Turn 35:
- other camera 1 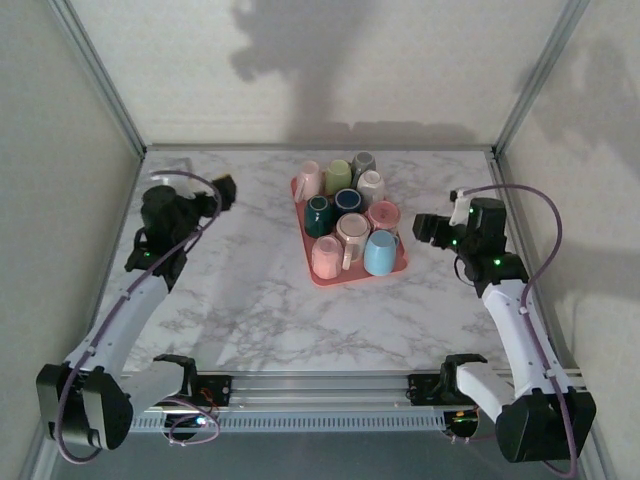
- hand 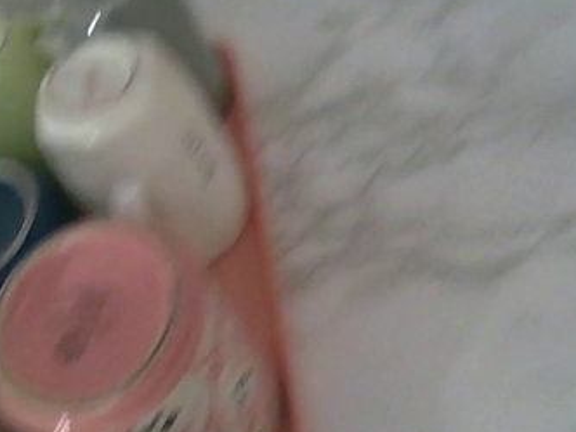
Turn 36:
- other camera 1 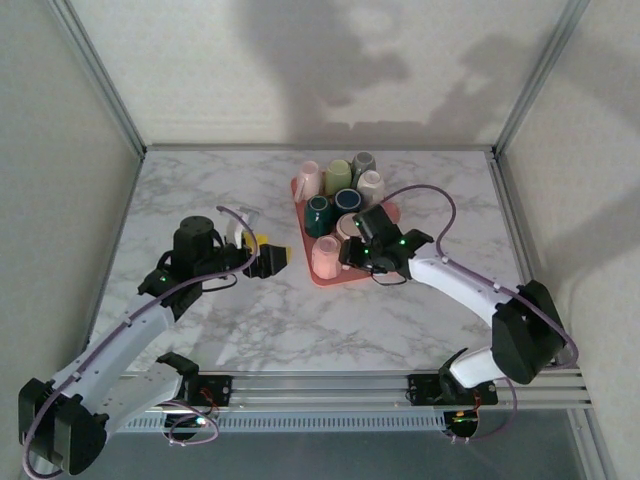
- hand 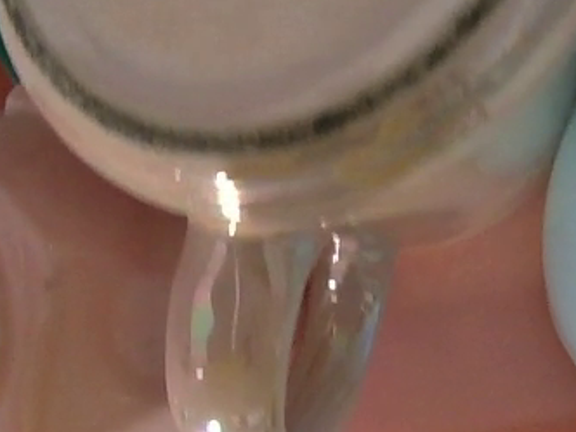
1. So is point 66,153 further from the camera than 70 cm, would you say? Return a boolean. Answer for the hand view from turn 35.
false
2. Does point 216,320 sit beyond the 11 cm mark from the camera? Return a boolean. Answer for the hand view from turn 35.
true
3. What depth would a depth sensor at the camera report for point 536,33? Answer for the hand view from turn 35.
41.3 cm
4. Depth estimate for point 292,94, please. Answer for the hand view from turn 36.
7.6 cm
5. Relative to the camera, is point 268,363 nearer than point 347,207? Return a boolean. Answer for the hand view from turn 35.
true
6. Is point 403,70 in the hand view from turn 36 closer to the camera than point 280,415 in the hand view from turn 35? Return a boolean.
true
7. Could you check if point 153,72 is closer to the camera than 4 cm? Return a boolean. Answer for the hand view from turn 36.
false
